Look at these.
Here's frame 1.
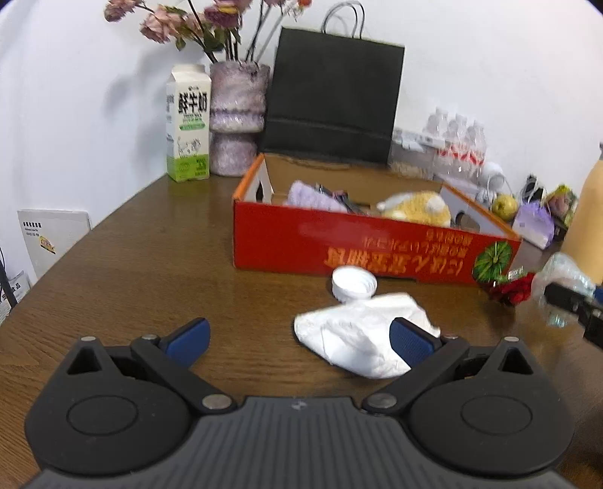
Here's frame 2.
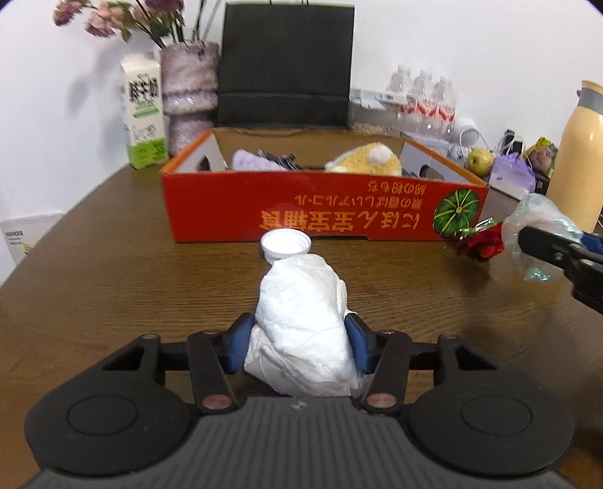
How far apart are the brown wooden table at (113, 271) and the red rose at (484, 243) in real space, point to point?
roughly 354 millimeters
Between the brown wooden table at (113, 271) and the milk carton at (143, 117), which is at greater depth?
It's the milk carton.
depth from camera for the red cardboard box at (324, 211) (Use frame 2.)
245 millimeters or so.
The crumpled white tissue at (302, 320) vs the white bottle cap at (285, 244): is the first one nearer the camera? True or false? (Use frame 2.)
true
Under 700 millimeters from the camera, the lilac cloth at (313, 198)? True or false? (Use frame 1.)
true
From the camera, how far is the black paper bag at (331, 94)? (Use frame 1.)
480 millimeters from the camera.
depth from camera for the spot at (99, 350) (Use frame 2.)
Looks like 144 millimeters.
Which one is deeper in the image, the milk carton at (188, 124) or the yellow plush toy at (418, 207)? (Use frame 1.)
I'd go with the milk carton.
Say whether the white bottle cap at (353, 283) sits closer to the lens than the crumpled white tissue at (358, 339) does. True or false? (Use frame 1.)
false
